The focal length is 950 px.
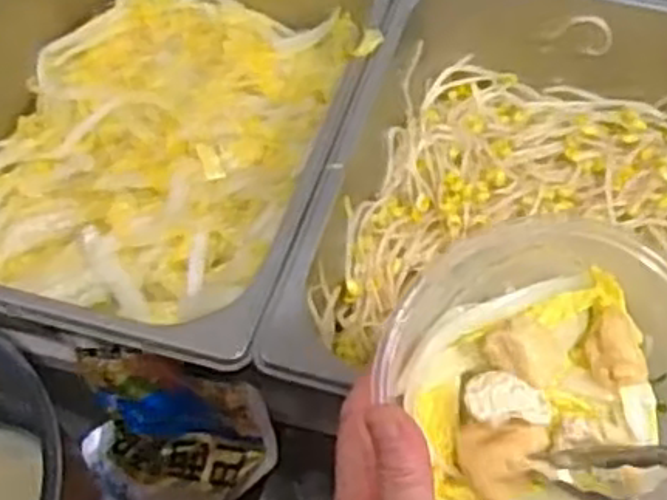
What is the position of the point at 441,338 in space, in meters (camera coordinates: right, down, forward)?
(0.046, 0.038, 0.401)

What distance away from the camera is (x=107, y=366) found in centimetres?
56.6

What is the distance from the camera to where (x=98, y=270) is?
619 mm

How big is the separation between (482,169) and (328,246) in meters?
0.137

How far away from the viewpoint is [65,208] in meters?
0.653

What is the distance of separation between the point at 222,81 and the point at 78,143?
107mm

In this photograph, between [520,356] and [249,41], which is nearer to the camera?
[520,356]

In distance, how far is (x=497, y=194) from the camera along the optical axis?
0.617 metres

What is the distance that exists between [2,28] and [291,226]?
271 millimetres

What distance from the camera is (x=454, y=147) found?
2.084 feet

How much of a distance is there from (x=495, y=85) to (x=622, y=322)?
1.099 feet

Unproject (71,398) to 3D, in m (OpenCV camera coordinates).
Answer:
(-0.176, 0.102, 0.659)

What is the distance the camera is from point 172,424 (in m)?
0.592

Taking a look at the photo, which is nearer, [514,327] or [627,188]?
[514,327]

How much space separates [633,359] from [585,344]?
0.023m

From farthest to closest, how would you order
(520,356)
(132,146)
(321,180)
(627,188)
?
1. (132,146)
2. (627,188)
3. (321,180)
4. (520,356)

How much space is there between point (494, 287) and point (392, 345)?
2.58 inches

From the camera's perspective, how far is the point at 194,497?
59.1 cm

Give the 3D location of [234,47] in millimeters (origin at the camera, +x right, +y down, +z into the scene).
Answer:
(-69, -143, 701)

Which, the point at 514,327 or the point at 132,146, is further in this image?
the point at 132,146

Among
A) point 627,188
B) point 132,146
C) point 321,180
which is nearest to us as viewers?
point 321,180

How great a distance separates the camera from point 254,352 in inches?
19.57

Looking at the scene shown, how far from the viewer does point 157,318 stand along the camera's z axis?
1.978ft
